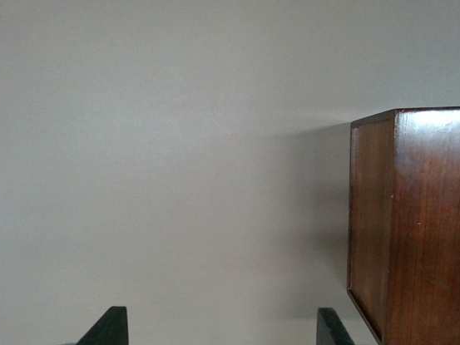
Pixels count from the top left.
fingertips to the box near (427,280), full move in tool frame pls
right: 26.4 centimetres, down: 6.9 centimetres, forward: 27.2 centimetres
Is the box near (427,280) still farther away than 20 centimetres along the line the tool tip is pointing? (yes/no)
yes
